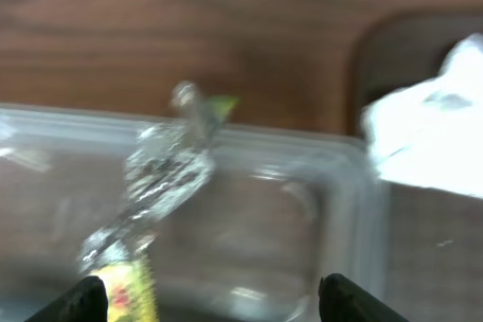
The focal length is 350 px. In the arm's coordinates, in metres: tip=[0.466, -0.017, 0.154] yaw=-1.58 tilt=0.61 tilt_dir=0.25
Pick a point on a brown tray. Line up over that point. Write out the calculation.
Brown tray: at (468, 286)
Spot straight below the gripper: (251, 247)
Error right in the image ≈ 0.142 m
Error up in the image ≈ -0.022 m
Image right, in the arm's axes = (cos(yaw), sin(yaw)) = (cos(-1.58), sin(-1.58)) = (-0.009, -1.000)
Image up, in the arm's axes = (-sin(yaw), cos(yaw)) = (1.000, -0.009)
Move = error right × image right + error up × image up = 0.142 × (-0.009, -1.000) + (-0.022) × (1.000, -0.009) = (-0.023, -0.142) m
Goal = tip + move = (0.466, -0.017) + (-0.023, -0.142) = (0.443, -0.159) m
Length of the move = √((-0.023)² + (-0.142)²) = 0.144 m
Lined up already (within 0.02 m)? 0.144 ≥ 0.02, so no
